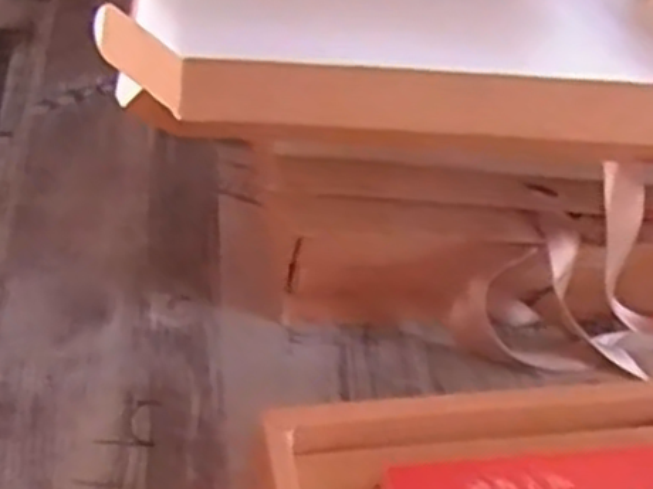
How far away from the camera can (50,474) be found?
1.635 ft

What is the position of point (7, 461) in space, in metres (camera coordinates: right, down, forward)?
(-0.170, 0.116, 0.499)

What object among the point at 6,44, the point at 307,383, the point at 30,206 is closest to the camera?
the point at 307,383

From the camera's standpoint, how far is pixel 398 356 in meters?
0.593

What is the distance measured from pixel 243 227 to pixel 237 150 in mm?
77

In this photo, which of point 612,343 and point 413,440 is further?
point 612,343

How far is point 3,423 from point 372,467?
20.1cm

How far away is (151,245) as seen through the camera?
629mm

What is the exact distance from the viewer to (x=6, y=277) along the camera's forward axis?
1.946 ft

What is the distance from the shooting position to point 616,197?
573mm

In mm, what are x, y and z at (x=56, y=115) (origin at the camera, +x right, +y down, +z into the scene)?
(-209, -100, 721)

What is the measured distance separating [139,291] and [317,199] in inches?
5.01

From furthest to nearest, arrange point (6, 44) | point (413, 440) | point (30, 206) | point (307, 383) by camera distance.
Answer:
point (6, 44) → point (30, 206) → point (307, 383) → point (413, 440)

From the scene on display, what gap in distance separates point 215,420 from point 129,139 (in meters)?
0.251

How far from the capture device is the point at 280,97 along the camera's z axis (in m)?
0.465

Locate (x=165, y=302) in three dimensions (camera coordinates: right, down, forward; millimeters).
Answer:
(-102, 36, 597)

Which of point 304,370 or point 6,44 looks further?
point 6,44

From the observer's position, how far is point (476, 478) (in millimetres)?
475

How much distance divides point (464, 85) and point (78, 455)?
278 mm

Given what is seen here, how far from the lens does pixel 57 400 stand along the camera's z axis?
53.4 cm

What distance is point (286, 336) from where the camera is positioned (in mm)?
591

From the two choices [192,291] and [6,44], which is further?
[6,44]

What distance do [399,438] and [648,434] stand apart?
12.7cm
